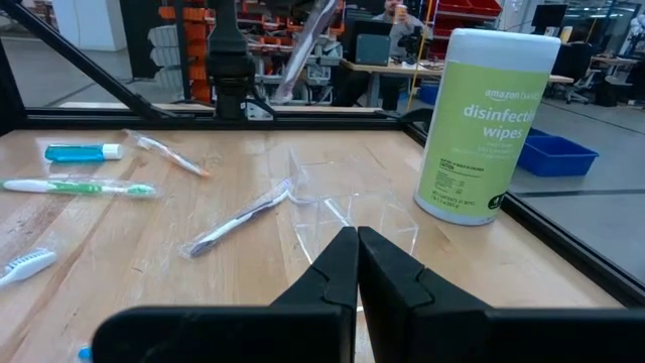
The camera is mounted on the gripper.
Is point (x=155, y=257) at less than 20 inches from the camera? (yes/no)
Yes

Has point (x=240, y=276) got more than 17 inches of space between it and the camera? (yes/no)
No

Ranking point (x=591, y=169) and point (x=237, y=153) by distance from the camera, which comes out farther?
Point (x=591, y=169)

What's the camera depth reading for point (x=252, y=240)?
13.4 inches

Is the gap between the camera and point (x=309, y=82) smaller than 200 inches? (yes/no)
Yes

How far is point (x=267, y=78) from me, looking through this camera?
81.8 inches

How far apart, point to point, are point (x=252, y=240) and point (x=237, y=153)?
9.2 inches

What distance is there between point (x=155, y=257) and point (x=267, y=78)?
76.1 inches

